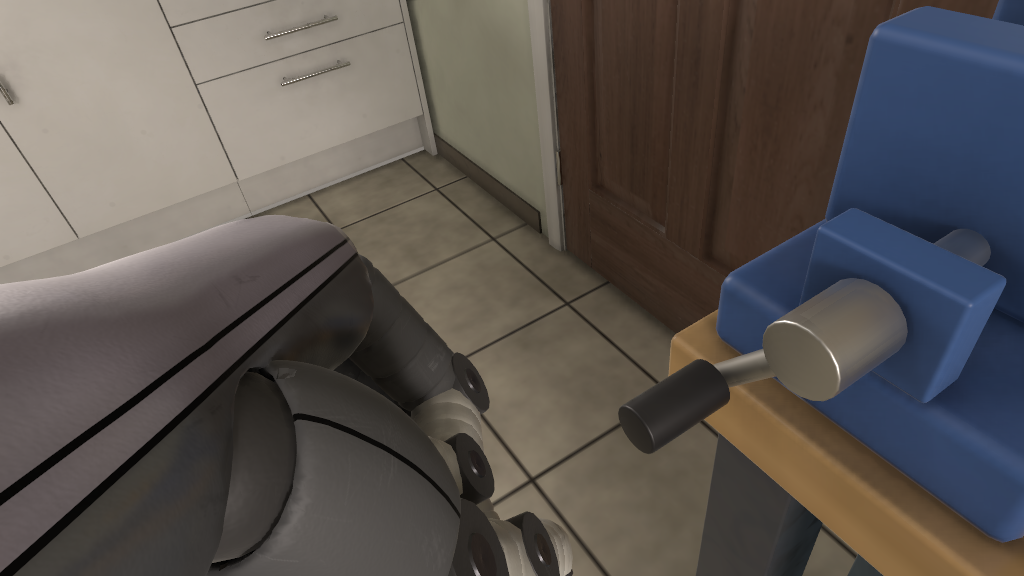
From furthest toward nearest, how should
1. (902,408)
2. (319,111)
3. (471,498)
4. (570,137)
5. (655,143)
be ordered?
(319,111), (570,137), (655,143), (902,408), (471,498)

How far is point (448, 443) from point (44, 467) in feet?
0.278

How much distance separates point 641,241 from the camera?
1.353 meters

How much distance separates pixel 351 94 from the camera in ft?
6.207

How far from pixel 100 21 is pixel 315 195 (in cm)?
72.1

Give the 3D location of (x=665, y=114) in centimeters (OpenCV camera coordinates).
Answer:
(27.3, -30.9, 113.4)

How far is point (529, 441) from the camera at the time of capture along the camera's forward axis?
4.031ft

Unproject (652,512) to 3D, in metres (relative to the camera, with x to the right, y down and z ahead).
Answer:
(0.240, 0.384, 1.090)

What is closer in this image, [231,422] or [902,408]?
[231,422]

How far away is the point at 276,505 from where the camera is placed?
7.2cm

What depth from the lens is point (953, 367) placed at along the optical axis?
0.157 metres

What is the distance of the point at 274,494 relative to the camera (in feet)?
0.236

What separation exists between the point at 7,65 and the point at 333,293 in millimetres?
1799

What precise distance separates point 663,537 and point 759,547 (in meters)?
0.819

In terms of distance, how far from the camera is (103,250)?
5.912 ft

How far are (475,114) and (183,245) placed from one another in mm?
1766

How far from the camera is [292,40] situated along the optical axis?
5.669 ft

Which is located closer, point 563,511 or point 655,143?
point 563,511

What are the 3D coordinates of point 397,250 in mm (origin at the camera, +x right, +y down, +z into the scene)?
(-315, -103, 1757)

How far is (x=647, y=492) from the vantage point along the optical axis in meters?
1.120

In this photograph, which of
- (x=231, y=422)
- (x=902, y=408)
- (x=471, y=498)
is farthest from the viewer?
(x=902, y=408)

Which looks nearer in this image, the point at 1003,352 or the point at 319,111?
the point at 1003,352

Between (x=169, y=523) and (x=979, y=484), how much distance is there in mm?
180
